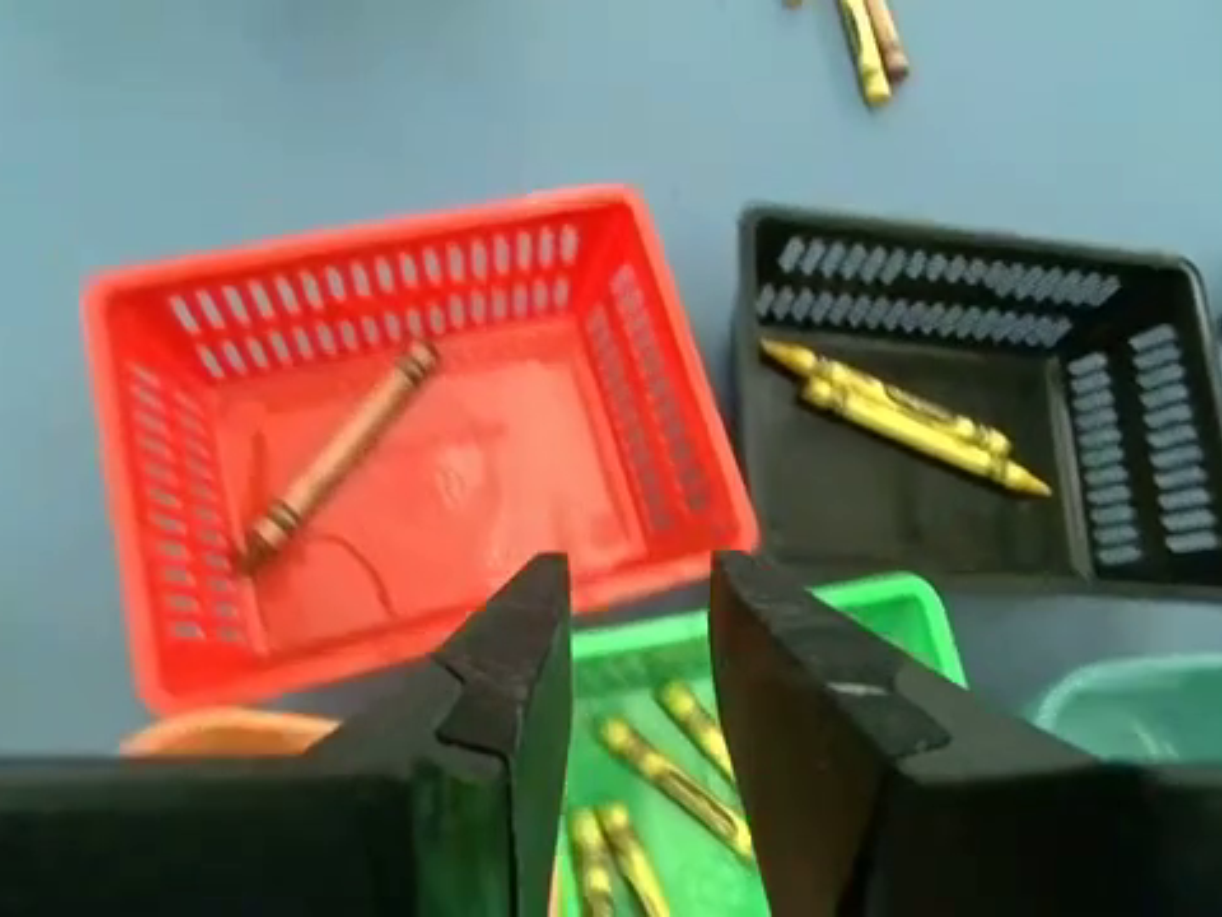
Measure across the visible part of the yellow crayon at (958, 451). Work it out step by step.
Real size ≈ 9.2 cm
Opposite edges: (806, 387), (1050, 491)
Apparent size = √((1050 - 806)² + (491 - 387)²) = 265 px
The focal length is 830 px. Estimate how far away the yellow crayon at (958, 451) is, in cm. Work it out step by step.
Depth = focal length × real size / apparent size = 830 × 9.2 / 265 = 28.8 cm
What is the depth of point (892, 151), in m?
0.328
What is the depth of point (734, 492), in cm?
21.5
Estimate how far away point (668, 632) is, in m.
0.203
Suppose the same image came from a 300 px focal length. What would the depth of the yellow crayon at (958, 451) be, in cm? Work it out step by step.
Depth = focal length × real size / apparent size = 300 × 9.2 / 265 = 10.4 cm
